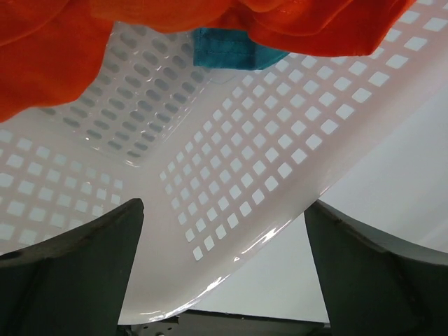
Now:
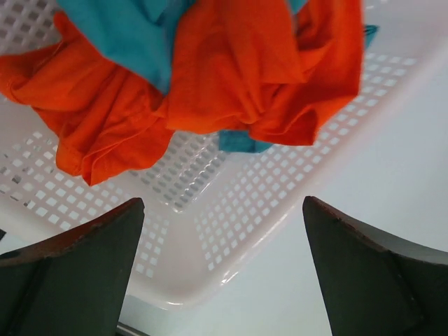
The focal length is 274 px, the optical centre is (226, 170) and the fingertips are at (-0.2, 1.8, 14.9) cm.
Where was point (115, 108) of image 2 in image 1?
out of view
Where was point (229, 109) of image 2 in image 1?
out of view
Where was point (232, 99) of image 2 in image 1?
out of view
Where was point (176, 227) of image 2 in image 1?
[134, 190]
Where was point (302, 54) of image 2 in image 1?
out of view
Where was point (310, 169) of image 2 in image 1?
[367, 97]
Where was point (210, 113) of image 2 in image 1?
out of view
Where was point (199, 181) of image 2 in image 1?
[162, 117]
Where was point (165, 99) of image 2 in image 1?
out of view
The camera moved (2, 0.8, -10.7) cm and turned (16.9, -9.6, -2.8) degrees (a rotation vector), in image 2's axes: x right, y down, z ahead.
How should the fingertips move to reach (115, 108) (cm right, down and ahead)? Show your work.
Same point in image 1: out of view, so can't triangulate
Depth by eye: about 23.8 cm
Right of the camera = (x - centre x) * depth / focal length = (115 - 226) * 23.8 / 274 = -9.6 cm
Down from the camera = (y - centre y) * depth / focal length = (108 - 170) * 23.8 / 274 = -5.4 cm
From the fingertips = (right, down, depth) - fingertips = (-9.6, -5.4, 23.8) - (-0.2, 1.8, 14.9) = (-9.4, -7.2, 8.9) cm
Between the fingers? no
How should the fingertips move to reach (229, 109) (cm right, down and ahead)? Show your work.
Same point in image 1: out of view, so can't triangulate
Depth by eye: about 21.9 cm
Right of the camera = (x - centre x) * depth / focal length = (229 - 226) * 21.9 / 274 = 0.2 cm
Down from the camera = (y - centre y) * depth / focal length = (109 - 170) * 21.9 / 274 = -4.9 cm
From the fingertips = (right, down, depth) - fingertips = (0.2, -4.9, 21.9) - (-0.2, 1.8, 14.9) = (0.4, -6.7, 7.0) cm
Between the fingers? no
